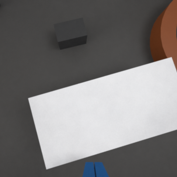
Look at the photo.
Operator: How far does the block at [110, 112] sit from the point at [161, 168]?
(1) 0.244m (2) 0.158m (3) 0.102m (4) 0.066m
Robot: 3
Operator: In this image, is the block at [110, 112] over 0.06m away from the camera?
(1) No (2) Yes
Robot: 2
Operator: Tell me how far into the scene the point at [79, 41] sits, measured from the camera.
(1) 0.452m (2) 0.276m (3) 0.103m (4) 0.169m
Robot: 4
Operator: Tell me the distance from the viewpoint to the point at [152, 57].
(1) 0.183m (2) 0.278m
Robot: 1
Operator: distance from the point at [152, 57] to the point at [37, 76]?
(1) 0.128m (2) 0.238m
Robot: 1
Operator: Guess how far the point at [93, 107] is from the lens.
(1) 0.118m (2) 0.209m
Robot: 1
Operator: How far back from the lens is the point at [71, 69]?
(1) 0.177m (2) 0.058m (3) 0.101m (4) 0.033m
Robot: 1
Operator: Say the depth of the point at [161, 168].
(1) 0.171m (2) 0.106m (3) 0.065m
Robot: 1
